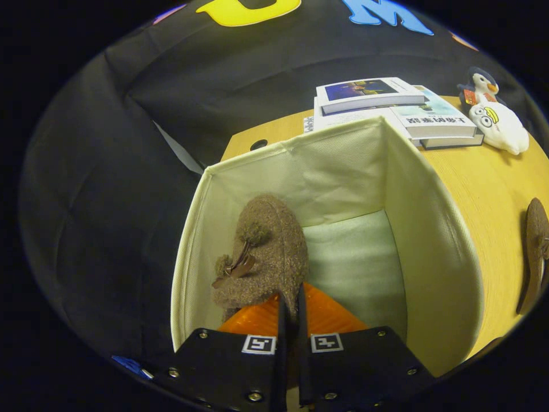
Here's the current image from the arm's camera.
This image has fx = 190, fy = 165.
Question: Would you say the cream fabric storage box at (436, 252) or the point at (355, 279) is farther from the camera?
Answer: the point at (355, 279)

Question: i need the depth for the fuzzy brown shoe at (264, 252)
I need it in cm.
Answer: 13.3 cm

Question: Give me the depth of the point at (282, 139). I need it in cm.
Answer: 49.4 cm

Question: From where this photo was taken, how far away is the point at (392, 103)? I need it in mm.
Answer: 272 mm

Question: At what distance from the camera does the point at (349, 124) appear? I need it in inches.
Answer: 5.6 in

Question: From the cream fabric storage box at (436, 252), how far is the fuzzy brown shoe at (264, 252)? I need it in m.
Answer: 0.124 m

